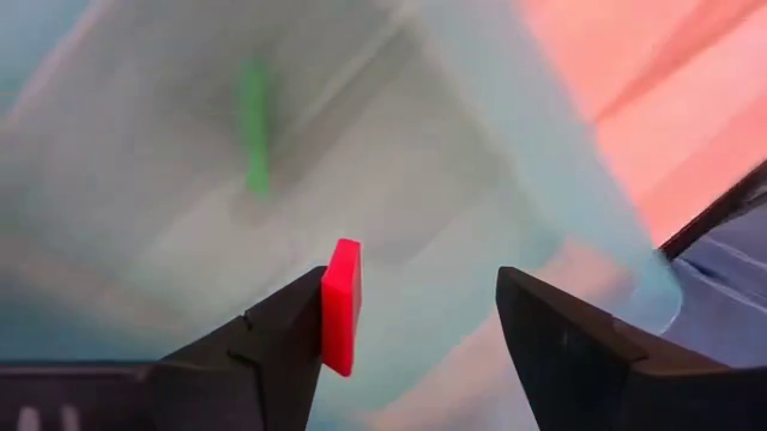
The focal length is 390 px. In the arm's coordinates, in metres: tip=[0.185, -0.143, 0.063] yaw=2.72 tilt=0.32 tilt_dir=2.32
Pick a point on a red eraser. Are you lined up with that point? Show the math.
Red eraser: pixel (344, 331)
Spot straight below the gripper: (357, 184)
Offset right in the image ≈ -0.025 m
Offset up in the image ≈ 0.005 m (measured parallel to the ground, though from here the point appears below the landing spot)
Image right, in the arm's axes = (cos(yaw), sin(yaw)) = (cos(2.72), sin(2.72)) = (-0.912, 0.409)
Image up, in the arm's axes = (-sin(yaw), cos(yaw)) = (-0.409, -0.912)
Move = offset right × image right + offset up × image up = -0.025 × (-0.912, 0.409) + 0.005 × (-0.409, -0.912) = (0.021, -0.015) m
New position = tip + move = (0.185, -0.143) + (0.021, -0.015) = (0.206, -0.158) m
Distance to move = √(0.021² + (-0.015)²) = 0.026 m
Lined up (within 0.02 m)? 0.026 ≥ 0.02, so no
